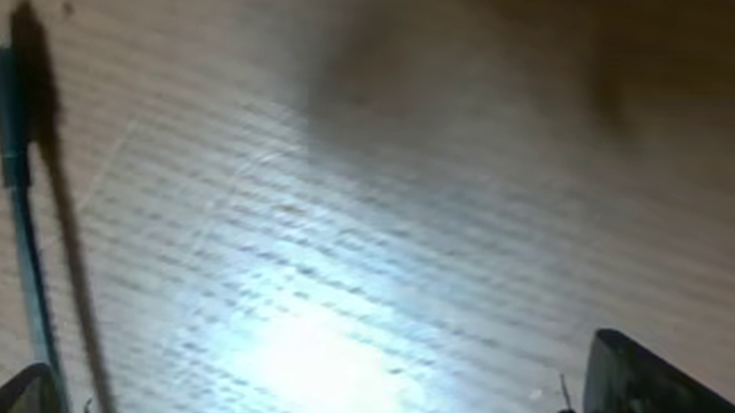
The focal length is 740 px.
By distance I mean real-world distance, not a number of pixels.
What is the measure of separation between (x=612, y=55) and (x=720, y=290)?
0.159 feet

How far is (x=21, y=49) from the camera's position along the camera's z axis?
152 mm

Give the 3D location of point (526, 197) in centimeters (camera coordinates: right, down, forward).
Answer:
(3.0, -0.2, 14.6)

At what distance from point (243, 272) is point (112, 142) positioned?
40 mm

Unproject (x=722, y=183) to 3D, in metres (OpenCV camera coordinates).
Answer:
(0.064, -0.004, 0.140)

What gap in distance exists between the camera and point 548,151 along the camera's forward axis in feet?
0.468

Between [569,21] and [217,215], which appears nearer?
[569,21]

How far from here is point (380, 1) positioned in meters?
0.139

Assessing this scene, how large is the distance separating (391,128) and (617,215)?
45 millimetres

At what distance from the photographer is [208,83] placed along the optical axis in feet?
0.487

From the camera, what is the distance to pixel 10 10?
0.151 metres

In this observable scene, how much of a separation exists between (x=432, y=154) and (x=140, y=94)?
0.203ft

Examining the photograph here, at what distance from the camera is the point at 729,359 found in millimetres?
148

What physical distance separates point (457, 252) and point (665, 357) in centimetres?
4.4

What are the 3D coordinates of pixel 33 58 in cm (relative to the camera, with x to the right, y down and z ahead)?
(-7.3, -3.2, 15.3)

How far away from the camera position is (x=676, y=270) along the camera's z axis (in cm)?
14.5

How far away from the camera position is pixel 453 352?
15.7 centimetres

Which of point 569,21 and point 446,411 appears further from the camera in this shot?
point 446,411

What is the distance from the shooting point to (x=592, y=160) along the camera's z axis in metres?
0.142
